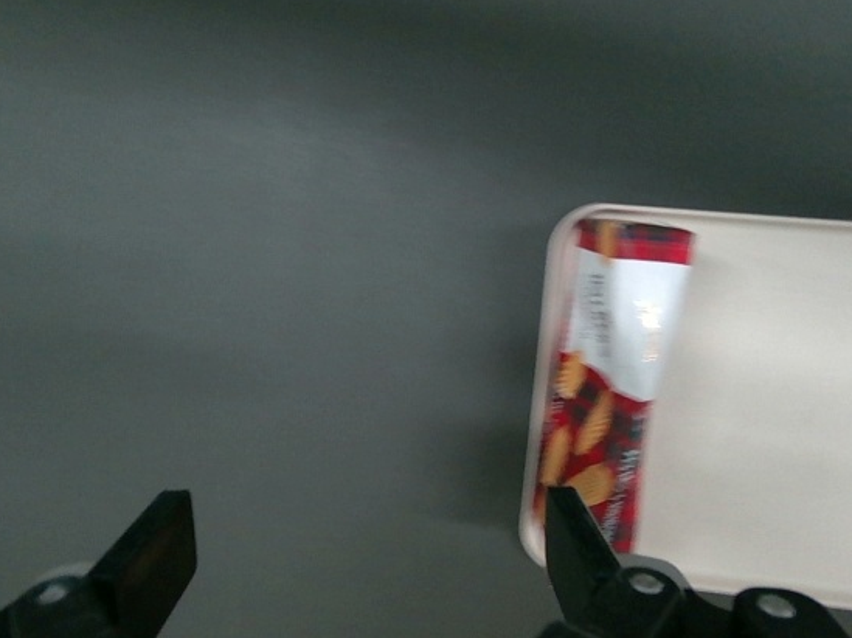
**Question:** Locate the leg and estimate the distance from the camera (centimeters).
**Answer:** I'd need a view that shows the leg, and this one doesn't.

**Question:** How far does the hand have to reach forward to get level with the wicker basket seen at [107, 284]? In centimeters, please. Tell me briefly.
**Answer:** I can't find the wicker basket in this picture.

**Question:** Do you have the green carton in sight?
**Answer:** no

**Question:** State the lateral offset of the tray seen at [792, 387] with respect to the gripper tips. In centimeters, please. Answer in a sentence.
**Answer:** Centering the tool tip on the tray seen at [792, 387] calls for a sideways translation of 27.2 cm to the right.

